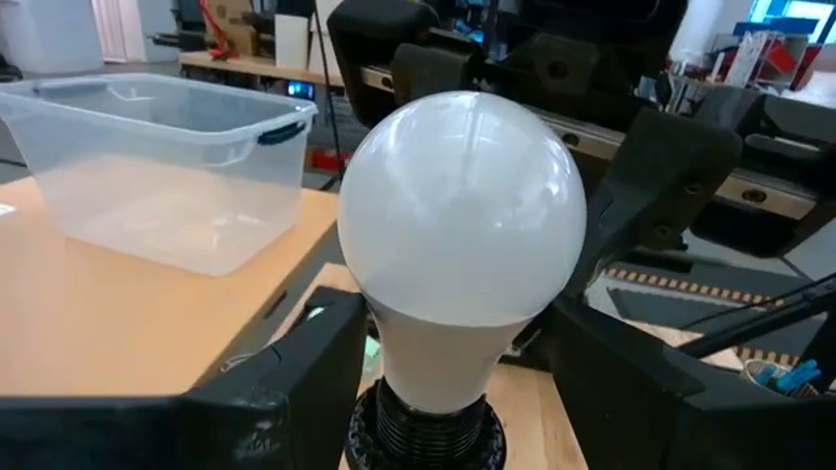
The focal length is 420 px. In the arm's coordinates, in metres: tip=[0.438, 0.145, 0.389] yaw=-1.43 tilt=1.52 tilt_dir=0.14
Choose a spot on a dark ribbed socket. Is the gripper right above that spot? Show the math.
Dark ribbed socket: pixel (425, 438)
Going straight down, the gripper lands at: (446, 402)
Offset right in the picture ≈ -0.006 m
Offset up in the picture ≈ -0.005 m
Picture right, in the arm's axes = (cos(yaw), sin(yaw)) = (cos(-1.43), sin(-1.43)) = (0.140, -0.990)
Picture up, in the arm's axes = (-sin(yaw), cos(yaw)) = (0.990, 0.140)
Move = offset right * picture right + offset up * picture up = -0.006 * (0.140, -0.990) + (-0.005) * (0.990, 0.140) = (-0.006, 0.005) m
Target = tip + move = (0.438, 0.145) + (-0.006, 0.005) = (0.432, 0.150) m
Length of the move = sqrt((-0.006)^2 + 0.005^2) = 0.008 m
Lined up (within 0.02 m)? 0.008 < 0.02, so yes
